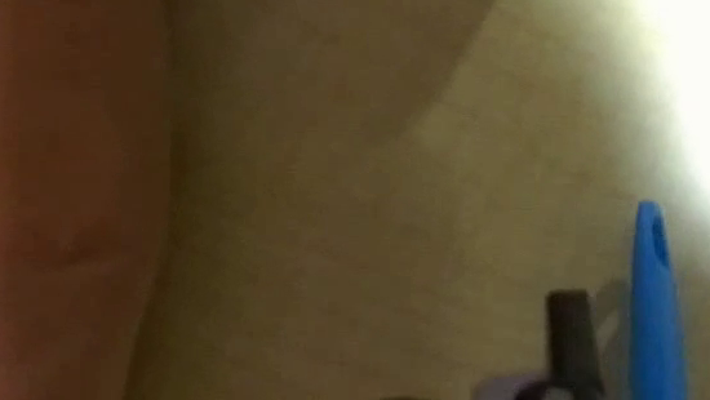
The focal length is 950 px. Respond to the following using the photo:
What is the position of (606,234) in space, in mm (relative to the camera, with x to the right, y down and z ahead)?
(56, 7, 206)

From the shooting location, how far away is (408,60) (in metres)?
0.22

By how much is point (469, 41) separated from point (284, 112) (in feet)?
0.15

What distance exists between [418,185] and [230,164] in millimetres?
44

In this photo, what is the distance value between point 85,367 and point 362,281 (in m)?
0.06

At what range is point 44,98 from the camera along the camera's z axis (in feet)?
0.66

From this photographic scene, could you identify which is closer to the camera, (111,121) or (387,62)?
(111,121)

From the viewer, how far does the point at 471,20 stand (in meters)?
0.22

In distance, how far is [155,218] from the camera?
0.679 ft

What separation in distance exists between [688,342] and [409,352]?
0.201 ft

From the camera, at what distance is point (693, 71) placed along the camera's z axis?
0.21 metres

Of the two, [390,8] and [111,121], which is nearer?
[111,121]

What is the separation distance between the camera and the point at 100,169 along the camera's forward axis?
20.0 centimetres

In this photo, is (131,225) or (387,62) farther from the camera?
(387,62)

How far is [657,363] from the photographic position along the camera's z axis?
0.19m

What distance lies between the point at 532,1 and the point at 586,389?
12.0cm

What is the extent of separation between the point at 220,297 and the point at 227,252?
0.034ft

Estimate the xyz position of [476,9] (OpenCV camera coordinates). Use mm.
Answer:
(29, -45, 223)

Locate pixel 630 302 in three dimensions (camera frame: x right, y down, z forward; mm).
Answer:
(60, 22, 201)

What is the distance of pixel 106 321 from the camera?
0.20m

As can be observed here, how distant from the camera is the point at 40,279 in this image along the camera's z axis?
19.2cm
